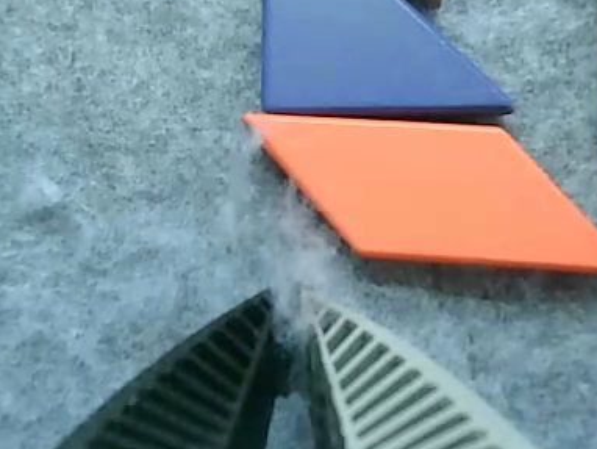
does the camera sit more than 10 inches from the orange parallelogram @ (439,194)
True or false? false
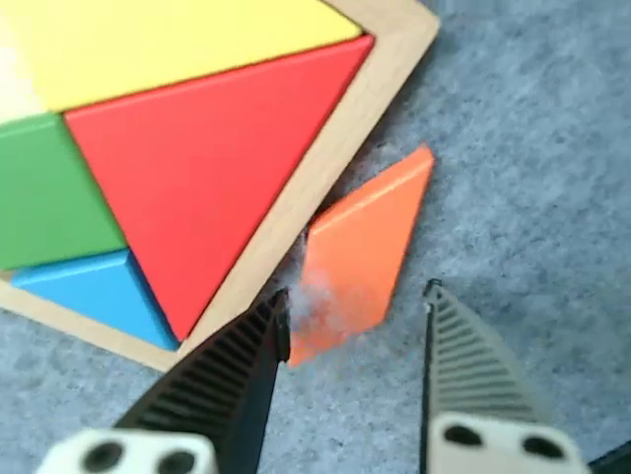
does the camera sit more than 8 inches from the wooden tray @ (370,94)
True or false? false
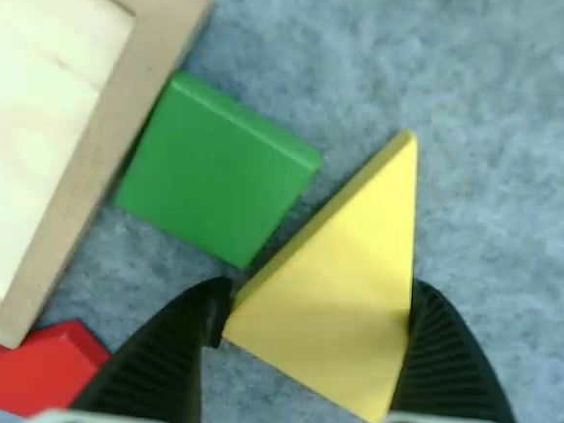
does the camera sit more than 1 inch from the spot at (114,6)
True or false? true
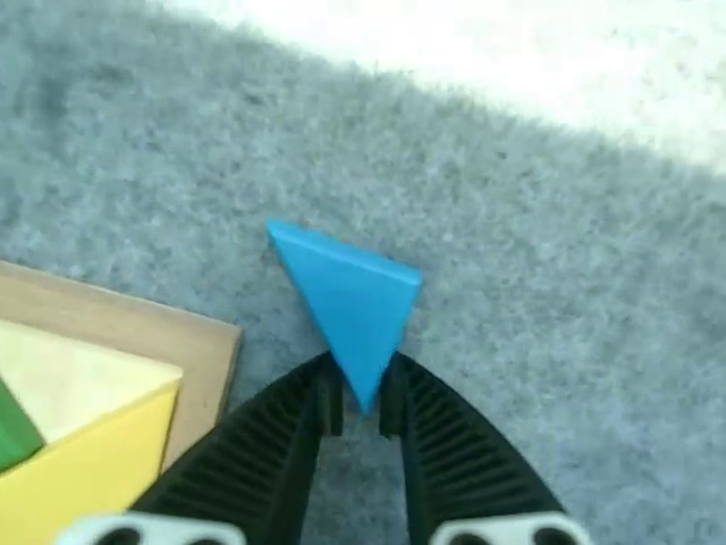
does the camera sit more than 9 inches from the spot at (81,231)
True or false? false
